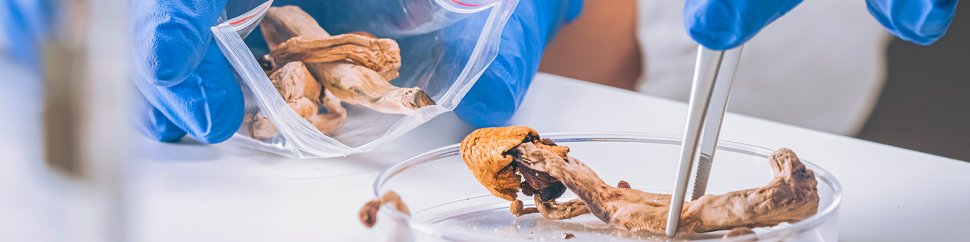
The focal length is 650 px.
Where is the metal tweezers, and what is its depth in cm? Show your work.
Location: (703, 124)
Endpoints: (672, 236), (721, 50)
Size in pixels = sqrt((721 - 672)^2 + (236 - 50)^2) = 192 px
Actual size: about 3.5 cm
Distance = focal length * actual size / size in pixels = 650 * 3.5 / 192 = 11.8 cm
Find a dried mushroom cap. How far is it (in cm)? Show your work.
Location: (496, 158)
Endpoints: (496, 128), (496, 196)
Size in pixels = 196 - 128 = 68 px
Actual size: about 1.5 cm
Distance = focal length * actual size / size in pixels = 650 * 1.5 / 68 = 14.3 cm
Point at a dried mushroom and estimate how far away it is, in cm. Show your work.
Location: (627, 199)
Endpoints: (464, 159), (816, 211)
Size in pixels = sqrt((816 - 464)^2 + (211 - 159)^2) = 356 px
Actual size: about 7.6 cm
Distance = focal length * actual size / size in pixels = 650 * 7.6 / 356 = 13.9 cm
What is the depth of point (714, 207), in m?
0.131
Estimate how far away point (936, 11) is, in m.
0.105
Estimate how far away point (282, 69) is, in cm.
17.6
